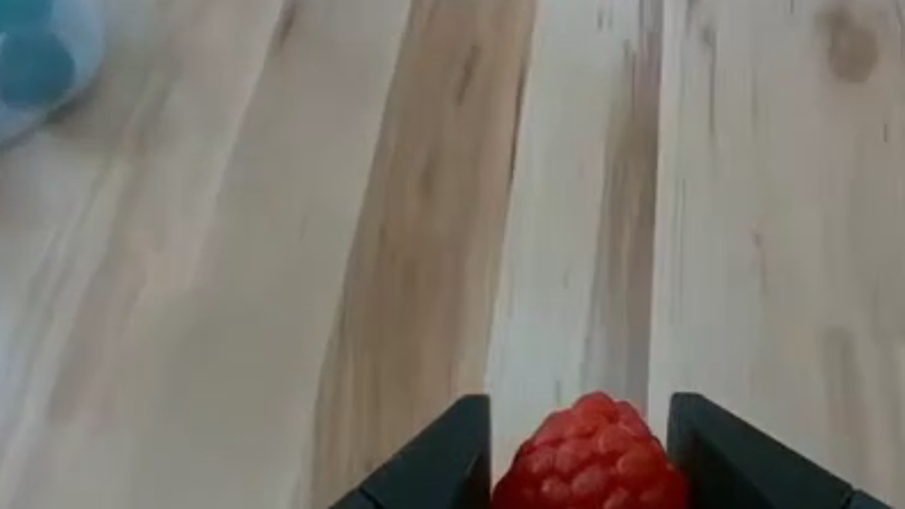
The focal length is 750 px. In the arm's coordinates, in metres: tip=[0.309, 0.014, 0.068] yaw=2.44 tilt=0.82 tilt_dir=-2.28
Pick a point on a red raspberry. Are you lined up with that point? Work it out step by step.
Red raspberry: at (589, 503)
Spot straight below the gripper: (593, 434)
Error right in the picture ≈ -0.002 m
Error up in the picture ≈ -0.013 m
Picture right, in the arm's axes = (cos(yaw), sin(yaw)) = (cos(2.44), sin(2.44)) = (-0.764, 0.645)
Picture up, in the arm's axes = (-sin(yaw), cos(yaw)) = (-0.645, -0.764)
Move = error right × picture right + error up × picture up = -0.002 × (-0.764, 0.645) + (-0.013) × (-0.645, -0.764) = (0.010, 0.009) m
Goal = tip + move = (0.309, 0.014) + (0.010, 0.009) = (0.319, 0.023) m
Distance to move = √(0.010² + 0.009²) = 0.013 m
Lined up (within 0.02 m)? 0.013 < 0.02, so yes
